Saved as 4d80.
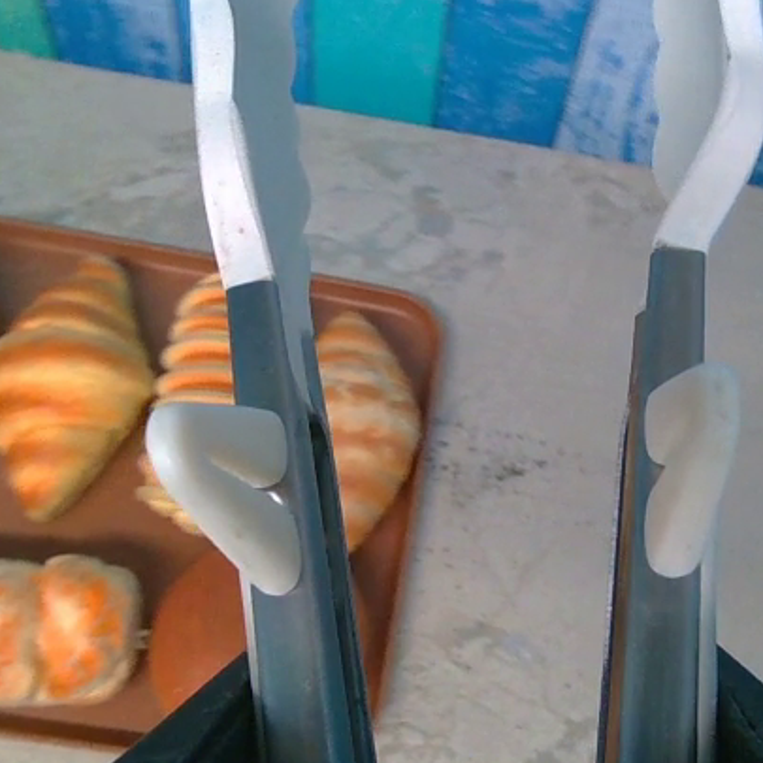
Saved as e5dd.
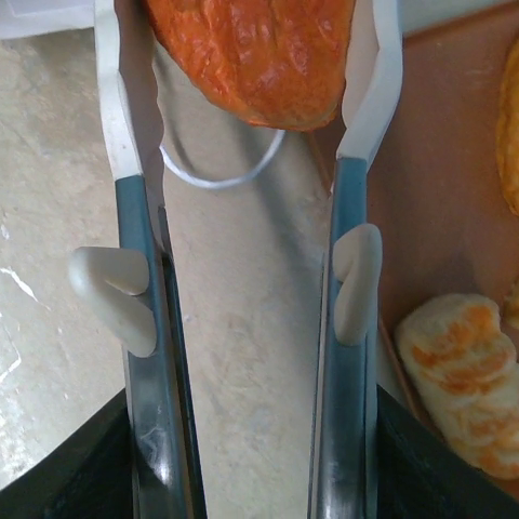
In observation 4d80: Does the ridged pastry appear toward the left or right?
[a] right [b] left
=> b
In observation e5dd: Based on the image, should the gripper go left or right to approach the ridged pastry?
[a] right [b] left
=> a
